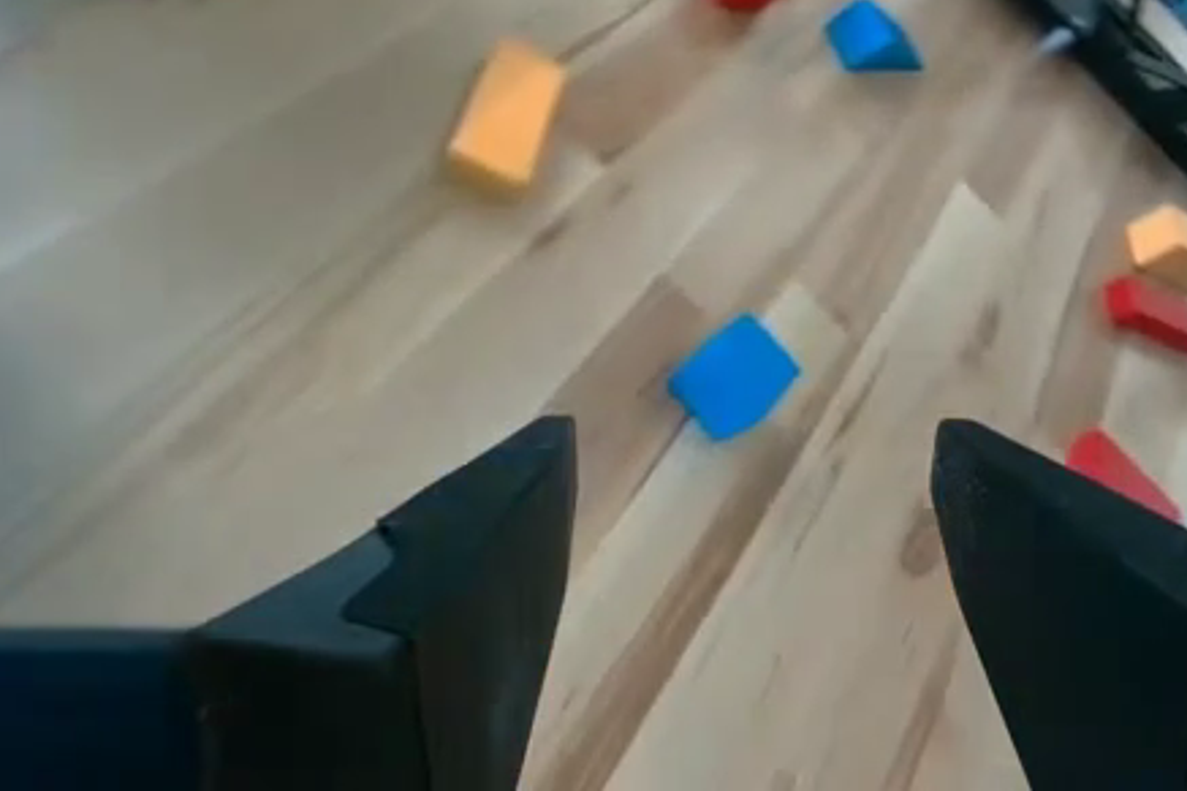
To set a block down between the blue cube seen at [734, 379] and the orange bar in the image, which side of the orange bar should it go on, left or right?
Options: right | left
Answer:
right
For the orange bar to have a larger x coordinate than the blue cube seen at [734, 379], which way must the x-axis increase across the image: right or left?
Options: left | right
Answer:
left
